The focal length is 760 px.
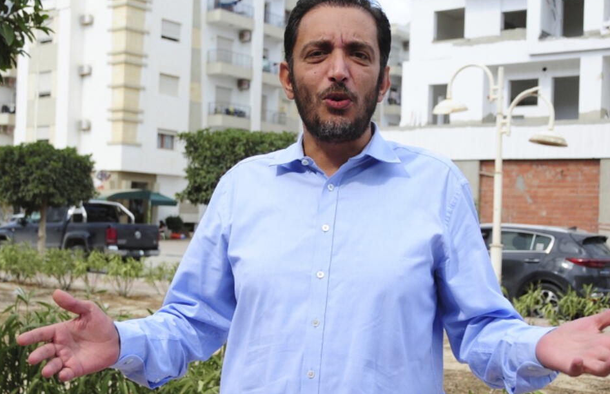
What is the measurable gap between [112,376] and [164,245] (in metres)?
30.4

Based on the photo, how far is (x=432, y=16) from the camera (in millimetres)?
29799

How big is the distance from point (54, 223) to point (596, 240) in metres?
13.6

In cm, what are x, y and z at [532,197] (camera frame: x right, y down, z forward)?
(780, 2, 2605)

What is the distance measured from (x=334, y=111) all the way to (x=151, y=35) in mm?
41812

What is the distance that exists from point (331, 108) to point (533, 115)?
86.2 ft

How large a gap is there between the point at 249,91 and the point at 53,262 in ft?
114

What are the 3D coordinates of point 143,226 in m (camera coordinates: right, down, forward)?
(-4.12, 0.76, 19.64)

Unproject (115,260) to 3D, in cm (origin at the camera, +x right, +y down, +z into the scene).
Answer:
(-324, 109, 1317)

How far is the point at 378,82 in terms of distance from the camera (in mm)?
2270

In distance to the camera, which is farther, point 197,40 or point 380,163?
point 197,40

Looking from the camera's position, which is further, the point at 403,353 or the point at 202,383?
the point at 202,383

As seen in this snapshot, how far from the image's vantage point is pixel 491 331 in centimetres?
199

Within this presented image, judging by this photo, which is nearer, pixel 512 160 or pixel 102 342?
pixel 102 342

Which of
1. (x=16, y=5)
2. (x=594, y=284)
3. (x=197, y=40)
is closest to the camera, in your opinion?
(x=16, y=5)

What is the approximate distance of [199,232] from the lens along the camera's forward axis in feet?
7.68

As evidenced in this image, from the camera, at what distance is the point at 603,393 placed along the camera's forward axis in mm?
6684

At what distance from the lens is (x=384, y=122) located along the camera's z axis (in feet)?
190

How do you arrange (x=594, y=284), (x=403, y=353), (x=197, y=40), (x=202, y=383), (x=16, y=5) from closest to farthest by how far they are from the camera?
1. (x=403, y=353)
2. (x=202, y=383)
3. (x=16, y=5)
4. (x=594, y=284)
5. (x=197, y=40)

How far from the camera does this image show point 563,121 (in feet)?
84.0

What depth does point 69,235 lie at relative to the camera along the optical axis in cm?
1945

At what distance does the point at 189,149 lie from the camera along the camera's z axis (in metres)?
35.5

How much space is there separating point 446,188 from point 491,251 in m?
10.8
